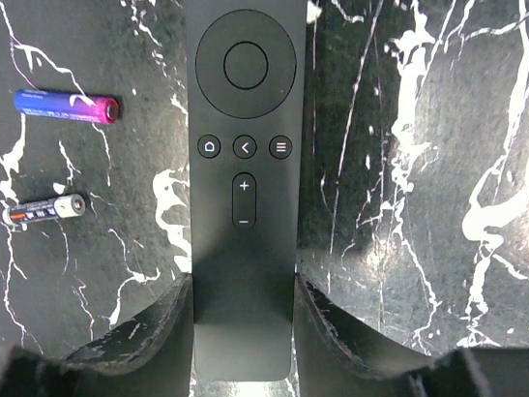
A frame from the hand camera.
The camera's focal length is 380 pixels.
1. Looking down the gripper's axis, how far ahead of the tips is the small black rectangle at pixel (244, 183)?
16 millimetres
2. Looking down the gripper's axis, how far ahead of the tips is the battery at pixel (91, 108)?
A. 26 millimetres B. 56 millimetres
B. 56 millimetres
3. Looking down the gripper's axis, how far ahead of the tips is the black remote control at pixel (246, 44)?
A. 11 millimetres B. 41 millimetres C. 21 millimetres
B. 41 millimetres
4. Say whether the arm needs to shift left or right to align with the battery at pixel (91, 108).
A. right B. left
B. left
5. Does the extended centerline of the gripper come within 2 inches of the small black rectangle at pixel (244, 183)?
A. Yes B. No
A. Yes
